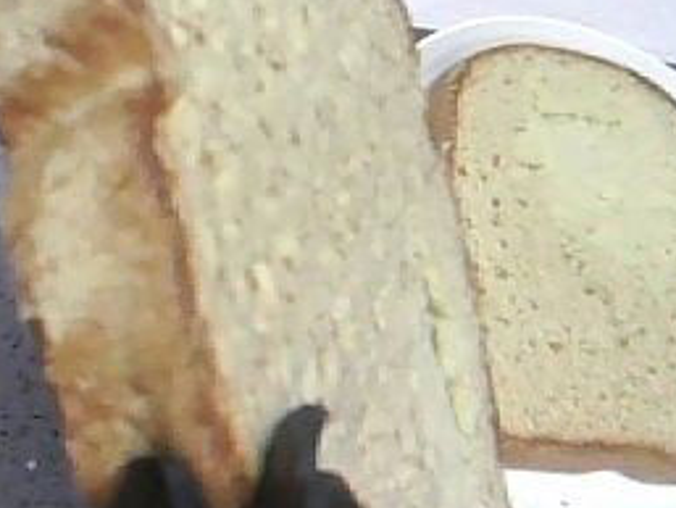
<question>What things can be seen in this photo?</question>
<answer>Two pieces of bread, a white plate, a dark speckled surface and black gripper fingertips are in view.</answer>
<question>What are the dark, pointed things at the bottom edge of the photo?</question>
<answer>They look like the black fingertips of the gripper.</answer>
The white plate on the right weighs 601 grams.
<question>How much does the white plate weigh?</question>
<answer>The white plate weighs 601 grams.</answer>
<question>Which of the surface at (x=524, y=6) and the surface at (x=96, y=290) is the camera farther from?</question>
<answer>the surface at (x=524, y=6)</answer>
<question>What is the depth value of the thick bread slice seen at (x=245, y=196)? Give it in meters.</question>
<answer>0.126 m</answer>
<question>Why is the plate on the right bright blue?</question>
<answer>The plate isn't blue; it is white.</answer>
